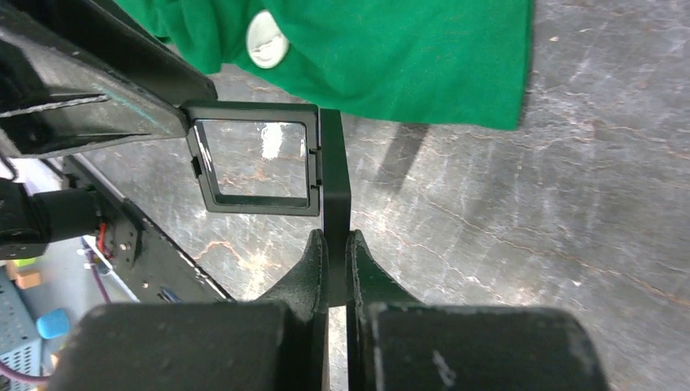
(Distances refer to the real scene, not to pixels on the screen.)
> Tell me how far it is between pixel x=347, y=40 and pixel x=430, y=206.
12.1 centimetres
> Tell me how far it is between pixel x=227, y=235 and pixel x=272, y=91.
14.7 centimetres
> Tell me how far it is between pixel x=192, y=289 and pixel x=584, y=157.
37.7 centimetres
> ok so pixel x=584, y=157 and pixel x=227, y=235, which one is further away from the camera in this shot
Pixel x=227, y=235
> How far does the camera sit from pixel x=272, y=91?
28.0 centimetres
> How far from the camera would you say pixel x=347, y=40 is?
22.9 centimetres
